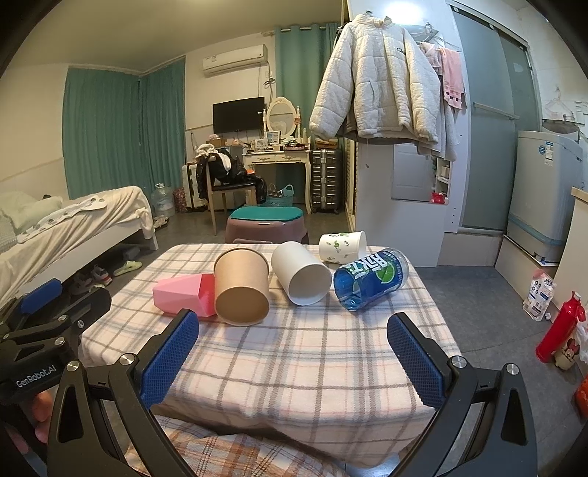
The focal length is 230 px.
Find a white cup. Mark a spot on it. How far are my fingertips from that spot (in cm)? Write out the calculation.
Where the fingertips would meet: pixel (295, 308), depth ≈ 12.9 cm
White cup: pixel (305, 279), depth ≈ 32.1 cm
Ahead = object depth - fingertip depth = 32.1 - 12.9 = 19.2 cm
Right of the fingertips ≈ 1.5 cm
Down from the fingertips ≈ 1.0 cm
Total distance = √(ahead² + right² + down²) = √(19.2² + 1.5² + 1.0²) = 19.3 cm
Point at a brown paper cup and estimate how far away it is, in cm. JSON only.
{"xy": [241, 270], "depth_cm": 29.2}
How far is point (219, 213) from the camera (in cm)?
255.6
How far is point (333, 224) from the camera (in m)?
2.174
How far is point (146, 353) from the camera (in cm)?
6.7
